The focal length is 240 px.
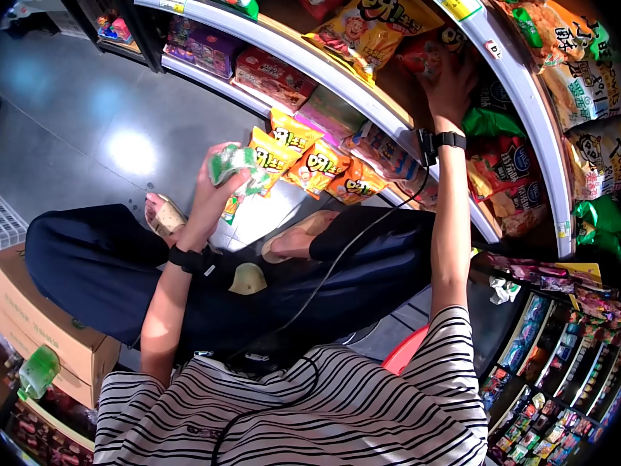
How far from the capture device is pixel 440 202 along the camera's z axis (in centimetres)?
36.0

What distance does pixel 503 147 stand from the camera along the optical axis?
1.152 ft

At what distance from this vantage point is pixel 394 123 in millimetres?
398

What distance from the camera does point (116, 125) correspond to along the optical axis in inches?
20.51

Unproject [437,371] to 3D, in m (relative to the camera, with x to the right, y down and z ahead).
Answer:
(0.167, 0.181, 0.240)

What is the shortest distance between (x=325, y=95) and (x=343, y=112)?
0.062m

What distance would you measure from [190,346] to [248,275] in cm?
33.8

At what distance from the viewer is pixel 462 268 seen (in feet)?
1.082

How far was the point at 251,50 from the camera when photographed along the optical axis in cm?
42.6

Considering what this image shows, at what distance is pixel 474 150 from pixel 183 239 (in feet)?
1.903

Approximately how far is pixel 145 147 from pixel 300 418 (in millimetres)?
802

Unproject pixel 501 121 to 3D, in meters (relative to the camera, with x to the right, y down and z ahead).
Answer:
(0.359, -0.204, 0.299)

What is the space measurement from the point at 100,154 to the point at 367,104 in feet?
2.644

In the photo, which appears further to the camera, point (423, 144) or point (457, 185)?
point (423, 144)

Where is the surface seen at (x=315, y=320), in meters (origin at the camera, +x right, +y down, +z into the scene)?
(0.009, 0.164, 0.424)

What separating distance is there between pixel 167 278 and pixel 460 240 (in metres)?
0.471

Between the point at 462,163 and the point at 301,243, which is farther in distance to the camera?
the point at 301,243

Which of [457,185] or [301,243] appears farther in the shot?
[301,243]

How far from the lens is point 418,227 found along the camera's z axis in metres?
0.408

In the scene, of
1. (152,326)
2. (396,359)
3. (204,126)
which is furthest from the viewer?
(204,126)

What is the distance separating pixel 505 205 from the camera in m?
0.472

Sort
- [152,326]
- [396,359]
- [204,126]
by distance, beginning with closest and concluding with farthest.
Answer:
[152,326] < [396,359] < [204,126]

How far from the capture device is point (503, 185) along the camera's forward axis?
1.283ft
